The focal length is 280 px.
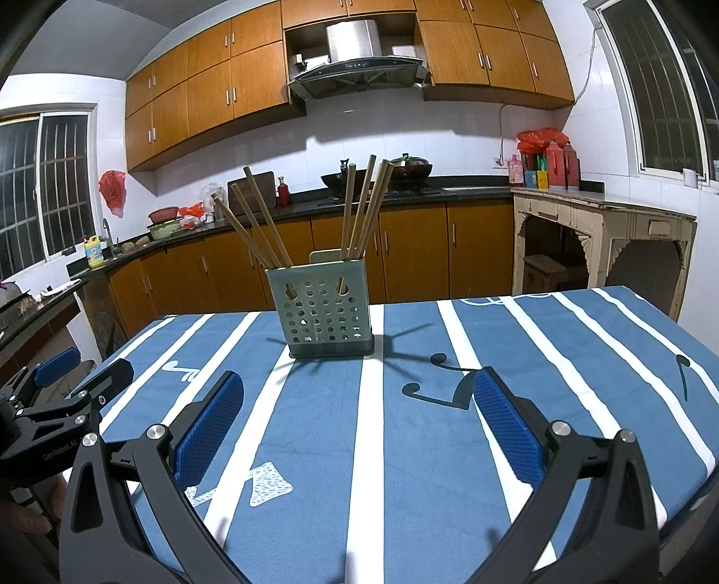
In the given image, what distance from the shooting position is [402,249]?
1524 millimetres

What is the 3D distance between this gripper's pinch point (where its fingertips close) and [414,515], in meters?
0.153

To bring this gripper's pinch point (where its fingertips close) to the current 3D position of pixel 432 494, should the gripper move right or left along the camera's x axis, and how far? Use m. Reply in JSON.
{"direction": "right", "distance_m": 0.061}

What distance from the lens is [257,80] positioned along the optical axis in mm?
1349

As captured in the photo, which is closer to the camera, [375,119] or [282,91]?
[282,91]

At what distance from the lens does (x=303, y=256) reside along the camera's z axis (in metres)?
1.583

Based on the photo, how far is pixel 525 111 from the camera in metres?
1.549

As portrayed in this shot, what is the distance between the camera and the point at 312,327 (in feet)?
1.260

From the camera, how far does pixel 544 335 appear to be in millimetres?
363

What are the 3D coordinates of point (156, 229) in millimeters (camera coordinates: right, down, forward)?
(-1714, -527, 1847)

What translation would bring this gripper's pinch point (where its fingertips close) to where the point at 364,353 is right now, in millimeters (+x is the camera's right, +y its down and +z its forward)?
(7, 53, 266)

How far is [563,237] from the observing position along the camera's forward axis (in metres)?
1.340

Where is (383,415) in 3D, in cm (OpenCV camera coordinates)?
(2.6, 13.5, 28.0)

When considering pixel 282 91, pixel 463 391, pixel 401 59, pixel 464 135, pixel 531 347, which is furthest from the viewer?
pixel 464 135

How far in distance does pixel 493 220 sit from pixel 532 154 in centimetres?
82.7

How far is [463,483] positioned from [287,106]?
1985 mm

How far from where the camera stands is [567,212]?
2.608 ft

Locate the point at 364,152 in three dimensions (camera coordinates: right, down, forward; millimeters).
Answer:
(38, -1006, 1838)

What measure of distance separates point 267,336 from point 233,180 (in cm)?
196.3

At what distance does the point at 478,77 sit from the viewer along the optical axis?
1234 millimetres

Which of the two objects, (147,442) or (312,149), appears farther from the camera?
(312,149)

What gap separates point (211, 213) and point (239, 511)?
2.318 metres

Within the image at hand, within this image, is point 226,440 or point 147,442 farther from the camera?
point 226,440

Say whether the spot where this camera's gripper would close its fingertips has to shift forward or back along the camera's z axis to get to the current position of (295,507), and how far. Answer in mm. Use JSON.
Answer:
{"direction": "forward", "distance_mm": 51}

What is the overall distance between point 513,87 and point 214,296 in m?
2.488

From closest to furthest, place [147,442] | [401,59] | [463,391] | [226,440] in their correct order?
1. [147,442]
2. [226,440]
3. [463,391]
4. [401,59]

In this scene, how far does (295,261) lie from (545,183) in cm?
179.6
